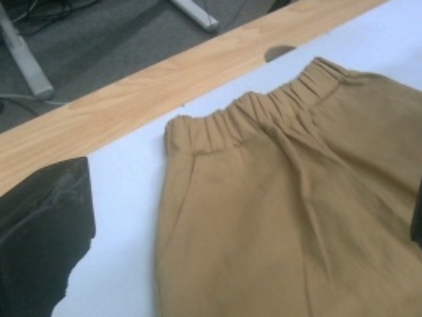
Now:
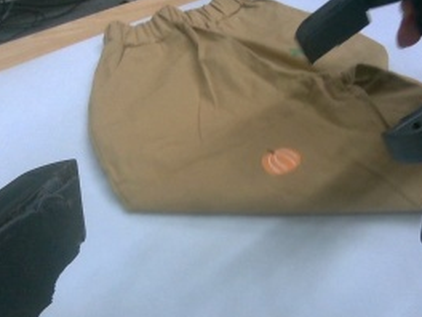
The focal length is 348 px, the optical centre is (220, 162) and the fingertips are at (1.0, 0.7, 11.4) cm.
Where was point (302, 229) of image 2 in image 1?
out of view
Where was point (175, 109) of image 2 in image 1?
[274, 282]
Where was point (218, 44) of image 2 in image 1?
[329, 174]
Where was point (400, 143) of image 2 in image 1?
out of view
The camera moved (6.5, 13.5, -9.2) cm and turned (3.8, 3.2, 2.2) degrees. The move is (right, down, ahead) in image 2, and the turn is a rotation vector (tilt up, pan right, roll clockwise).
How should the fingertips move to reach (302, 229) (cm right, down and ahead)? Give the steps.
In image 1: out of view, so can't triangulate
Depth ≈ 23.0 cm
Right of the camera = (x - centre x) · depth / focal length = (302 - 220) · 23.0 / 348 = 5.4 cm
Down from the camera = (y - centre y) · depth / focal length = (229 - 162) · 23.0 / 348 = 4.4 cm
Offset = (right, down, depth) - fingertips = (5.4, 4.4, 23.0) - (1.0, 0.7, 11.4) = (4.4, 3.7, 11.6) cm
Would closing now pinch that exact spot? no
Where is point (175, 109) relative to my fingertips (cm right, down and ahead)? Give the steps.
In image 1: (274, 282)
Lens distortion: small
Without the rotation = (274, 282) rotated by (-3.8, -3.2, -2.2) degrees = (260, 306)
Disparity in y = 306 - 109 = 197 px
Pixels from centre = 306 - 162 = 144 px
Depth = (focal length · move down - pixels from centre · move ahead) / disparity = (348 · 13.5 - 144 · (-9.2)) / 197 = (4698 - (-1324.8)) / 197 = 6022.8 / 197 = 30.6 cm
Right of the camera = (x - centre x) · depth / focal length = (175 - 220) · 30.6 / 348 = -4.0 cm
Down from the camera = (y - centre y) · depth / focal length = (109 - 162) · 30.6 / 348 = -4.7 cm
Offset = (right, down, depth) - fingertips = (-4.0, -4.7, 30.6) - (1.0, 0.7, 11.4) = (-5.0, -5.4, 19.2) cm
Would closing now pinch that exact spot? no
